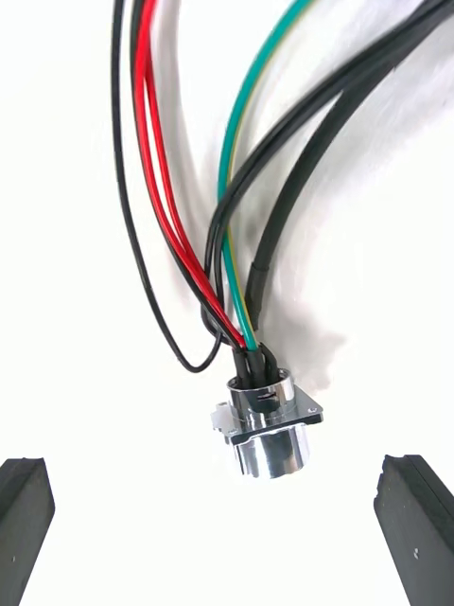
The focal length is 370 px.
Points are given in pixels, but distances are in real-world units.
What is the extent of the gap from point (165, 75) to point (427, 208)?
0.07 meters

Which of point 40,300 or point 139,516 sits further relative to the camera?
point 139,516

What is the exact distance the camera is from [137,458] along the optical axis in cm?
17.3

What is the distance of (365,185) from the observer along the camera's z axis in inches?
3.64

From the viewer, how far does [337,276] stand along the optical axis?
0.11 metres

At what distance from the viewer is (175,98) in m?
0.09

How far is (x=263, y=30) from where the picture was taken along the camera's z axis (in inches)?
3.22

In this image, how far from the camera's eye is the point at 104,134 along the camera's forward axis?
0.10 metres

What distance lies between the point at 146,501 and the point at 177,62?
19.2 cm

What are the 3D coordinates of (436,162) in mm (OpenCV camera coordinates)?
(50, -33, 86)

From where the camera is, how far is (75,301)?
13.4 cm

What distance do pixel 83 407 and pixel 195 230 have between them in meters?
0.10

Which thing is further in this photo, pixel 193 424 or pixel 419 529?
pixel 193 424

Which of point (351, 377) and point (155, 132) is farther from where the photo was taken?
point (351, 377)

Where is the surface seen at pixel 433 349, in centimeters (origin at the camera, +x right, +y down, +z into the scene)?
(6.3, 1.4, 11.0)

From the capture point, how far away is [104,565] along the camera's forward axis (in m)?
0.24

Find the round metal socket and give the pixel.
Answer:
[270, 435]

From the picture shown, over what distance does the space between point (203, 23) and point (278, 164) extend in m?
0.04
